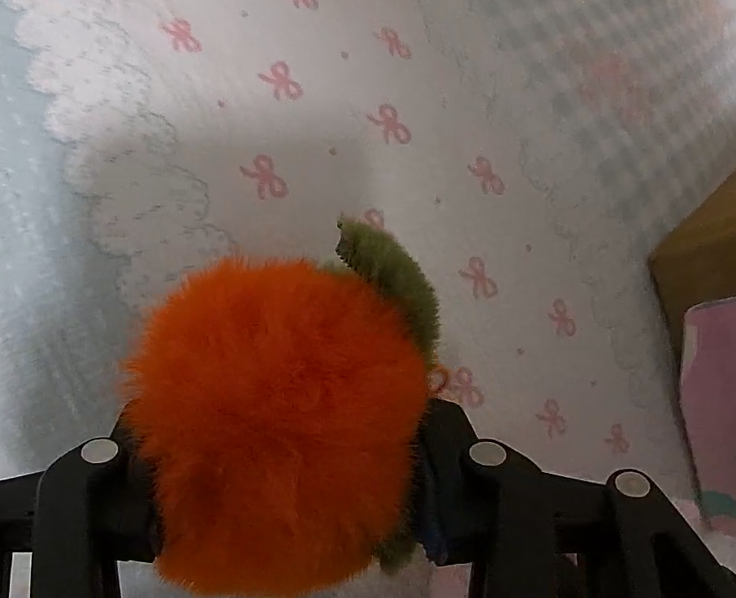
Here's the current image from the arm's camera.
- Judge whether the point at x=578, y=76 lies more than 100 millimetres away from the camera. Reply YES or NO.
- YES
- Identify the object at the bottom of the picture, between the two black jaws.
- It is a fluffy orange plush item with a fuzzy green leaf-like piece.
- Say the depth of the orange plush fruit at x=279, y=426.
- around 75 millimetres
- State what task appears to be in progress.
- Gripping a fluffy orange plush
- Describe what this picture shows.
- A black gripper holds a fluffy orange plush with a green leaf-like piece above a pale cloth printed with pink bows, with part of a brown and pink object at the right edge.
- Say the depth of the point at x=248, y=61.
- around 147 millimetres
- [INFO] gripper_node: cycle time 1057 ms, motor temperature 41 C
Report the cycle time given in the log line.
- The cycle time is 1057 ms.
